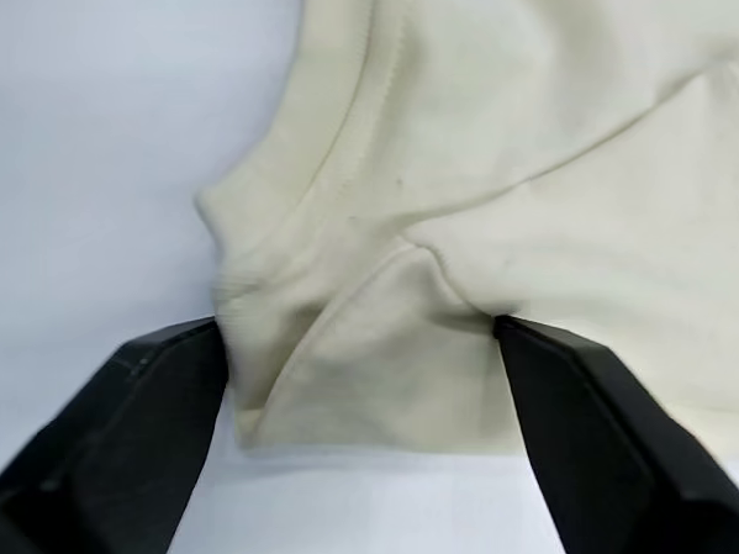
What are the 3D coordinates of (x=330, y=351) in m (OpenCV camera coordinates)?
(-0.009, 0.017, 0.084)

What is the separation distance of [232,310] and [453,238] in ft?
0.173

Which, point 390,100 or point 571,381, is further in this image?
point 390,100

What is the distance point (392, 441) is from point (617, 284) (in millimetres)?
71

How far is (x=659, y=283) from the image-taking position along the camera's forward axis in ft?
0.329

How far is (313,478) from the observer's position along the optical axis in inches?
3.47

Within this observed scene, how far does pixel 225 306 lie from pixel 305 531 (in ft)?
0.186

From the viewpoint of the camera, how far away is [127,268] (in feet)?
0.280

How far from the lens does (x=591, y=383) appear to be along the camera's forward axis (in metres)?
0.060

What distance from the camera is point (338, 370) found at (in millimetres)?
85

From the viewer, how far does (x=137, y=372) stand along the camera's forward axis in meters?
0.060

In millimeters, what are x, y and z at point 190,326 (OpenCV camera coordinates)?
(-36, 10, 76)

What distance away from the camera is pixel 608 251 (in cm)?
9.7

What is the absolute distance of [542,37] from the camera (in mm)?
100

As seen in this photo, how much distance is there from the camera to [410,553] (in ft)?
0.294

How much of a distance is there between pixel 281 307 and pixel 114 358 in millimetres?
32

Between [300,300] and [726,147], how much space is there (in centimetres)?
12.6

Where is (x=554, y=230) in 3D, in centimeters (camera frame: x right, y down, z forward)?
(4.6, -1.1, 9.3)

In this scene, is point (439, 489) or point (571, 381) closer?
point (571, 381)
